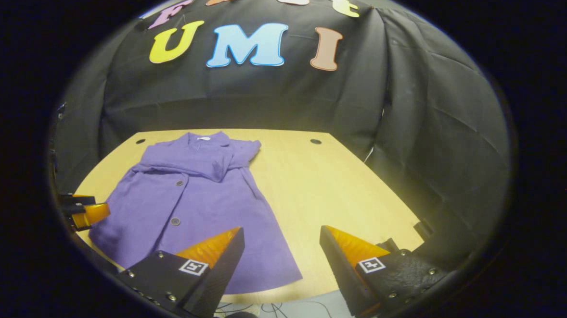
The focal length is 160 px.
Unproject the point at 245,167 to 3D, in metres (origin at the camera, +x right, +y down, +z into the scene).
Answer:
(-0.102, 0.025, 0.402)

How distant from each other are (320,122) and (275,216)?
0.639 metres

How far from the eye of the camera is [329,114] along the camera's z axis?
2.466 ft

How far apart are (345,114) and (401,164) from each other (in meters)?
0.413

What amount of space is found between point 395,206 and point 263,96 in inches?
27.19

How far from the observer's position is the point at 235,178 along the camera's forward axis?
1.192 ft

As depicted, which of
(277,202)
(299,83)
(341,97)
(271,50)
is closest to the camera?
(277,202)

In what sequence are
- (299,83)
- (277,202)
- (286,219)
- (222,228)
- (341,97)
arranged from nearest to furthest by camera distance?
(222,228) → (286,219) → (277,202) → (299,83) → (341,97)

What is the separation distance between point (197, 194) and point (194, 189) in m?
0.023

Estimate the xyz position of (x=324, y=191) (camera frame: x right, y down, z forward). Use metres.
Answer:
(0.105, 0.093, 0.374)

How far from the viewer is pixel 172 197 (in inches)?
10.62

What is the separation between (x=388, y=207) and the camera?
329 mm

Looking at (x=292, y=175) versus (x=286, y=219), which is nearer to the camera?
(x=286, y=219)

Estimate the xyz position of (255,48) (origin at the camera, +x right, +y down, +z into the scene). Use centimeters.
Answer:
(-11.6, -53.9, 48.7)

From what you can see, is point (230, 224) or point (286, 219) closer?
point (230, 224)

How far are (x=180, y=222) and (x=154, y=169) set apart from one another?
0.227m

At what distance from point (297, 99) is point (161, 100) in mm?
676

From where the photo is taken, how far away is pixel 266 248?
0.704 feet

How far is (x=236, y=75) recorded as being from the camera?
1.810 ft

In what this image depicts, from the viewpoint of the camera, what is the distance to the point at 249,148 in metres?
0.496

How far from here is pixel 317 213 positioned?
306mm

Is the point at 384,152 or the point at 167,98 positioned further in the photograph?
the point at 384,152

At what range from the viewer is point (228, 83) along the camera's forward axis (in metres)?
0.569
